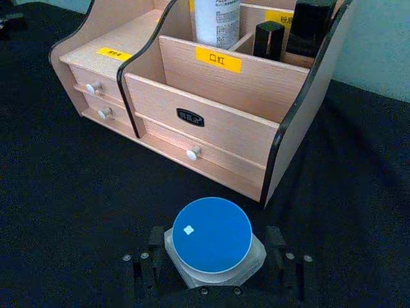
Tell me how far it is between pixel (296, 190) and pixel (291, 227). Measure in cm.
4 cm
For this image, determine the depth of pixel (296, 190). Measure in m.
0.25 m
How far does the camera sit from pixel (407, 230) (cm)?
21 cm
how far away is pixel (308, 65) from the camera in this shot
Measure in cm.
22 cm
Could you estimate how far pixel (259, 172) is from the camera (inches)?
9 in
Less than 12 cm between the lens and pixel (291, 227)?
no
